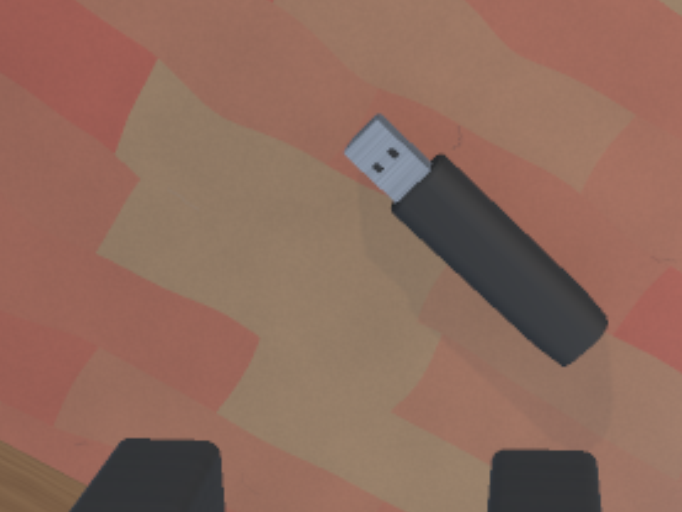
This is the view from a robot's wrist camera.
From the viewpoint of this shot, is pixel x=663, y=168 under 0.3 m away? Yes.
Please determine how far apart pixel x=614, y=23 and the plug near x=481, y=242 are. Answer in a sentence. They're about 0.04 m apart.
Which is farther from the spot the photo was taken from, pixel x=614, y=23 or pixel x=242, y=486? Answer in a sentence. Pixel x=242, y=486 is further.
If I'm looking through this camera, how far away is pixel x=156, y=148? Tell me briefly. Roughly 0.20 m.
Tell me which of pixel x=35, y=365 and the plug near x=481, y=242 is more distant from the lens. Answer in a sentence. Pixel x=35, y=365 is the more distant one.
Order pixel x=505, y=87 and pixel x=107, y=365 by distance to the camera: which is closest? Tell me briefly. Closer: pixel x=505, y=87
